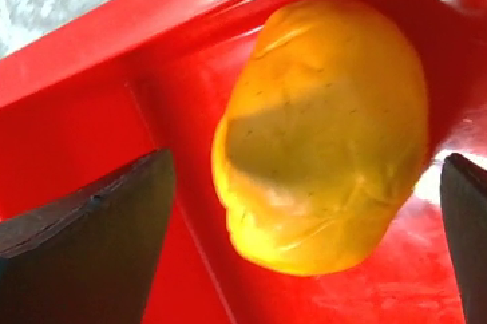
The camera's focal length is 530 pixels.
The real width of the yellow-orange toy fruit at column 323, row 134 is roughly 0.059 m.
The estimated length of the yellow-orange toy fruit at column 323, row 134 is 0.083 m.
